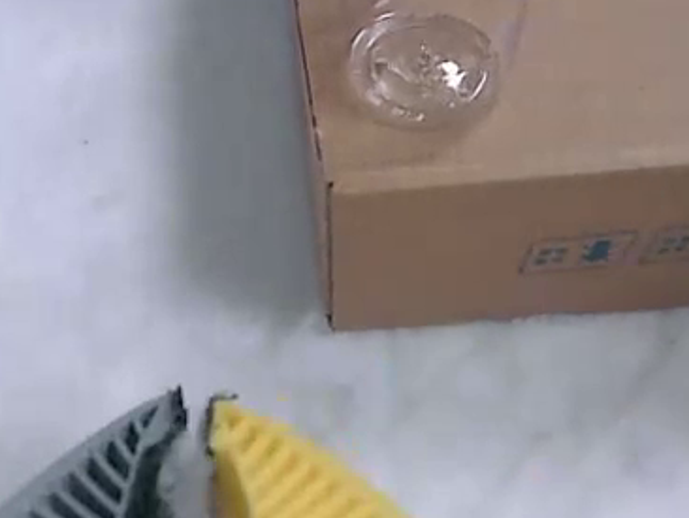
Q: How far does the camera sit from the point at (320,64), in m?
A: 0.243
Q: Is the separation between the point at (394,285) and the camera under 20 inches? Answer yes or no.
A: yes
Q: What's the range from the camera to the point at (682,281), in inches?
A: 8.0
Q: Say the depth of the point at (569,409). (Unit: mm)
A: 198
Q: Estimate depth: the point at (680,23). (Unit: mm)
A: 256
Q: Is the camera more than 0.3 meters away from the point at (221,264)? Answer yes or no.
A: no
